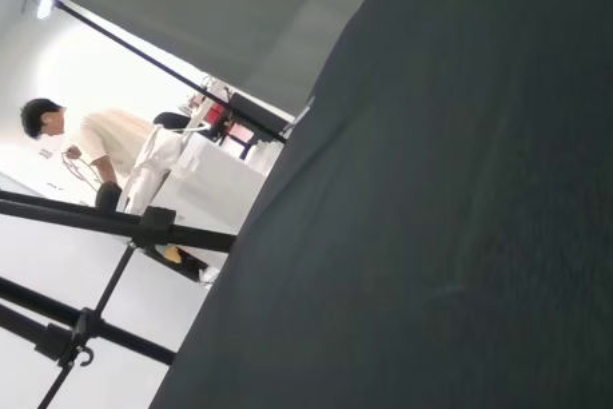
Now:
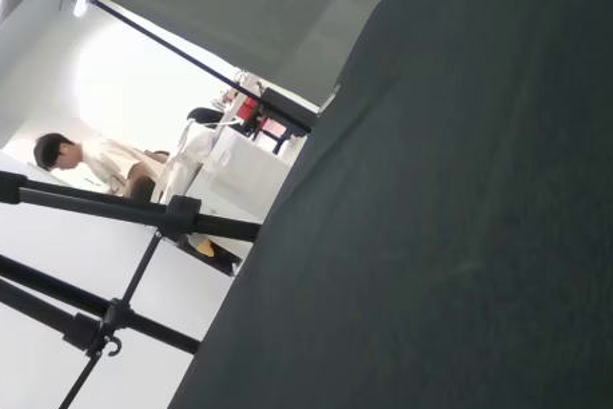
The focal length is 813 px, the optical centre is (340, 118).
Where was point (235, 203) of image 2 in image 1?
[204, 209]
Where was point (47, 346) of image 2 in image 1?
[15, 357]
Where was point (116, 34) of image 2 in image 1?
[81, 35]
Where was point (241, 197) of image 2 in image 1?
[209, 203]
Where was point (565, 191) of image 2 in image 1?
[546, 219]
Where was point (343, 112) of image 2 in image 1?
[319, 126]
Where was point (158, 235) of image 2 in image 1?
[132, 246]
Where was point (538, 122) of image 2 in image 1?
[518, 149]
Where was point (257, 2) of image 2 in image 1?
[227, 8]
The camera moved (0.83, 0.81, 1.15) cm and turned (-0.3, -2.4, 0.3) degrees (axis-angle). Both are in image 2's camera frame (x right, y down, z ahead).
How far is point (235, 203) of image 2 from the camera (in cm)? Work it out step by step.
Match in image 1: (204, 209)
Lens distortion: small
With the camera's turn undone = (204, 209) rotated by (0.3, 2.4, -0.3) degrees = (239, 205)
Shift in x = 239 − 235 = 4 px, too small to triangulate
Depth by eye ≈ 269.4 cm
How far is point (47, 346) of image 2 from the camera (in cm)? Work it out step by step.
Match in image 1: (15, 357)
Lens distortion: small
With the camera's turn undone = (15, 357) rotated by (0.3, 2.4, -0.3) degrees = (56, 350)
Shift in x = 56 − 47 = 9 px, too small to triangulate
Depth by eye ≈ 210.1 cm
